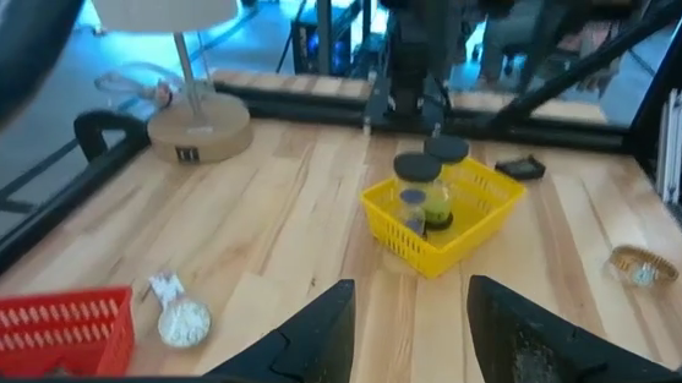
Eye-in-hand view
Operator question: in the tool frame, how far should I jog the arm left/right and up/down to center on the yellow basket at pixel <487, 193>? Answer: Right by 115 mm, down by 69 mm
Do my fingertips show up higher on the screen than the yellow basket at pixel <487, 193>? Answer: No
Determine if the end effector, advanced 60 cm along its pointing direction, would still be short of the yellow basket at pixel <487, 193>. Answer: No
